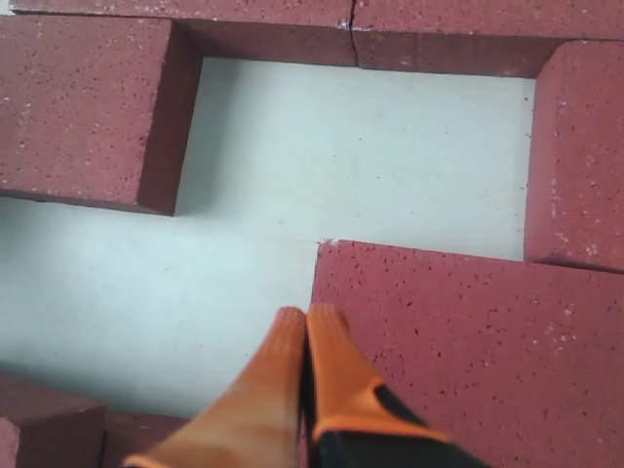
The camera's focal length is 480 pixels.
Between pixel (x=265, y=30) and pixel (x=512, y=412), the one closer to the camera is pixel (x=512, y=412).
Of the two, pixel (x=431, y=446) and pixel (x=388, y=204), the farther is pixel (x=388, y=204).
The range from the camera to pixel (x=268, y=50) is 32.1 cm.
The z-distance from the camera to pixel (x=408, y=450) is 6.2 cm.
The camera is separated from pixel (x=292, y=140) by 32.5 cm.
